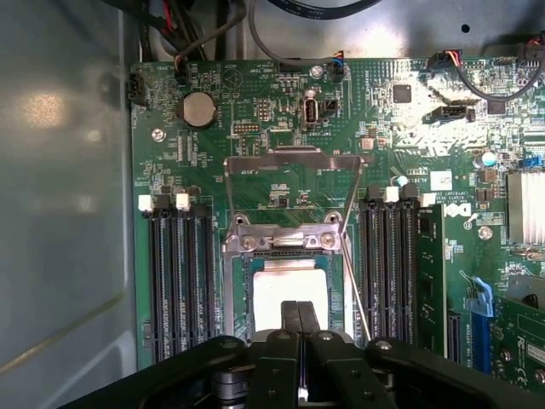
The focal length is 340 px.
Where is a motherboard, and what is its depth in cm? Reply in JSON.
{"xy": [255, 110], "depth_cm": 20.0}
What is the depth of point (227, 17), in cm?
21.7
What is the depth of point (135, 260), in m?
0.20
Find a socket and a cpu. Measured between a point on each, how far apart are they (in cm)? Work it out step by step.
Socket: at (285, 241), depth ~ 19.5 cm
Cpu: at (289, 285), depth ~ 19.2 cm
Offset in the image plane ~ 2.5 cm
Depth offset = 19.5 - 19.2 = 0.3 cm
Distance = sqrt(offset in the image plane**2 + depth offset**2) = sqrt(2.5**2 + 0.3**2) = 2.5 cm
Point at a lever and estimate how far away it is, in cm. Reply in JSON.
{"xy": [357, 289], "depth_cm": 19.9}
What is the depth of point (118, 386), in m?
0.08
